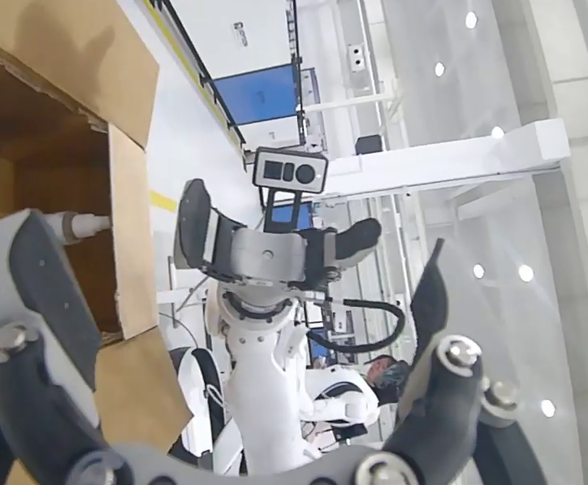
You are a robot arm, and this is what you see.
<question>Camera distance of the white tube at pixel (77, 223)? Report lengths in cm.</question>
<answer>40.3 centimeters.</answer>
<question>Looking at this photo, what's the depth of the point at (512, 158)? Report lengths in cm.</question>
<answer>505.5 centimeters.</answer>
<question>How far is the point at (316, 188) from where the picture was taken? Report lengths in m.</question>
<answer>0.349 meters.</answer>
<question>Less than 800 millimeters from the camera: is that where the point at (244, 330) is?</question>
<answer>Yes.</answer>
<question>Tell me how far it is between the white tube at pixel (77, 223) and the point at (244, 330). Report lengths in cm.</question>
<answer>21.9 centimeters.</answer>
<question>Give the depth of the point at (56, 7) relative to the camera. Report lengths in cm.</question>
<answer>27.9 centimeters.</answer>
